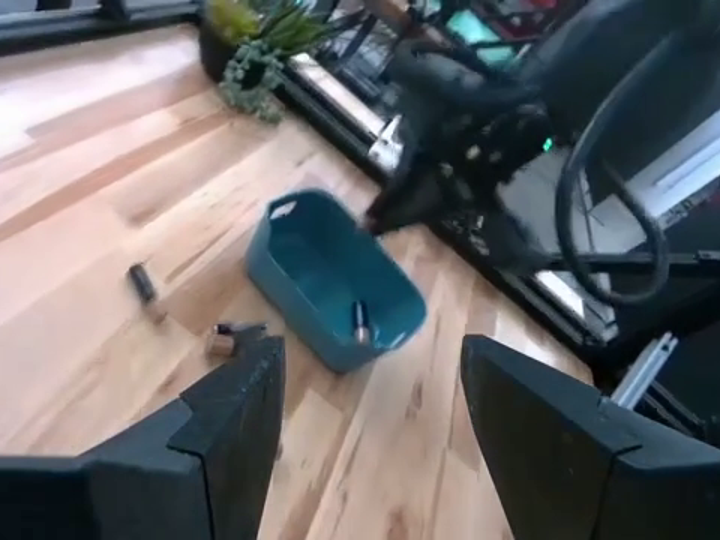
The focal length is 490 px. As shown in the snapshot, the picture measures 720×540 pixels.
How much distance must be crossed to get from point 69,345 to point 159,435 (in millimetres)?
270

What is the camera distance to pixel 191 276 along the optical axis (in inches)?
14.57

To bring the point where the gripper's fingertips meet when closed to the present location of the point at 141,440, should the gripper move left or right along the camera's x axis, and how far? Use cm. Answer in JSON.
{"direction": "left", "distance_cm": 3.2}

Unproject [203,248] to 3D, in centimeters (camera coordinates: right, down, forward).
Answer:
(-13.0, -1.8, 39.5)

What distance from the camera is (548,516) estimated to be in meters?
0.07

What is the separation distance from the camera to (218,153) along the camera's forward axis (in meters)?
0.48

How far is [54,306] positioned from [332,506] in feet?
0.73

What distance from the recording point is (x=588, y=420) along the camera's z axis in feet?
0.23

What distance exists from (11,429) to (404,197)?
10.86 inches

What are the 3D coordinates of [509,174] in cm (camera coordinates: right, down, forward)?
(9.5, -6.1, 31.7)

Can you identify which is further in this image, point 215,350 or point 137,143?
point 137,143

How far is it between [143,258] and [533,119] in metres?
0.28

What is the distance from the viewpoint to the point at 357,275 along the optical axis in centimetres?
46.3

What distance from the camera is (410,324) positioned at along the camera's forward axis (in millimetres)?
434

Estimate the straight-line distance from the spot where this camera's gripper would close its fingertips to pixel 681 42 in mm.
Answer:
225

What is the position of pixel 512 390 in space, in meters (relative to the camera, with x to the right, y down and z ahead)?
(0.026, 0.021, 0.084)

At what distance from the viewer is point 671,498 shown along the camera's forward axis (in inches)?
2.04

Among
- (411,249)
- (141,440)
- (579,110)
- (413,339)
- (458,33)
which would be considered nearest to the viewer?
(141,440)

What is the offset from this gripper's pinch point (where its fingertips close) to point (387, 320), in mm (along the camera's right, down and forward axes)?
(21, 27, 346)

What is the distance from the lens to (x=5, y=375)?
0.25 metres

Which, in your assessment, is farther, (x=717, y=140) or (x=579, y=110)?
(x=717, y=140)

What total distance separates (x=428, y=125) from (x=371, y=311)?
0.20 meters

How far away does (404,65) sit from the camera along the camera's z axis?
33.7 cm

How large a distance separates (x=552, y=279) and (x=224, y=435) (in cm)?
78.9

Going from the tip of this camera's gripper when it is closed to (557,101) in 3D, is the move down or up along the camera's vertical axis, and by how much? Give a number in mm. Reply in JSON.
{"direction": "up", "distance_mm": 117}

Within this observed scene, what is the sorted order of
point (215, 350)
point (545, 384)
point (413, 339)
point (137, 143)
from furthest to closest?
point (413, 339)
point (137, 143)
point (215, 350)
point (545, 384)

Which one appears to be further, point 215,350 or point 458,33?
point 458,33
